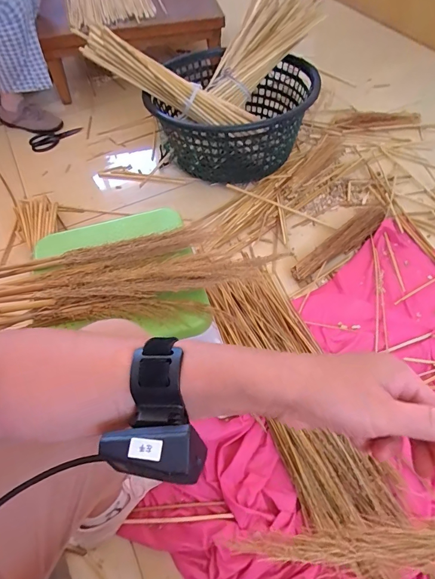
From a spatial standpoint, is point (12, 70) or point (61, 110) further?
point (61, 110)

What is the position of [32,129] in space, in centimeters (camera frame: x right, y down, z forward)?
(-69.1, -59.7, 133.8)

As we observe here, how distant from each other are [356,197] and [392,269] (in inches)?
10.83

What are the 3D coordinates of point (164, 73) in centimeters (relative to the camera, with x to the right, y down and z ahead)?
(-14.8, -60.8, 100.4)

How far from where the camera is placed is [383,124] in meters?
1.214

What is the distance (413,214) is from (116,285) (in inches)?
35.14

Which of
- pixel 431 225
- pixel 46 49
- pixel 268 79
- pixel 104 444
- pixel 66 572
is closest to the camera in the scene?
pixel 104 444

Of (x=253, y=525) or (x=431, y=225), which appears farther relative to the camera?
(x=431, y=225)

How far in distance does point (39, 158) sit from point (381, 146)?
1.235 metres

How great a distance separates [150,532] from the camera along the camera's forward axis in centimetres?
61.6

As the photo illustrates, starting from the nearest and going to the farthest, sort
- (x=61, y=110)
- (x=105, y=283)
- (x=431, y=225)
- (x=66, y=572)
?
(x=105, y=283)
(x=66, y=572)
(x=431, y=225)
(x=61, y=110)

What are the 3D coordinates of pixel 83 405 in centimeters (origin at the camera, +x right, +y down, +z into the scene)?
(-9.7, 8.4, 25.9)

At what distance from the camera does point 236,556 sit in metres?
0.574

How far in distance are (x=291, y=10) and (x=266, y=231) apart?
26.34 inches

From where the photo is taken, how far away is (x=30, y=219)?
3.661ft

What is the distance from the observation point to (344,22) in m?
1.335

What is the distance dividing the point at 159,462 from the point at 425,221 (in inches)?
40.25

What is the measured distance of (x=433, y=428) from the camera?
214 mm

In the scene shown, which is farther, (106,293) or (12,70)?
(12,70)

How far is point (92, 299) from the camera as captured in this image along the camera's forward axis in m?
0.474

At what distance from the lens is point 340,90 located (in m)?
1.439

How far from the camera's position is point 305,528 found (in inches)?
23.17

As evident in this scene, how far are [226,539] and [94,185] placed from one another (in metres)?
1.058
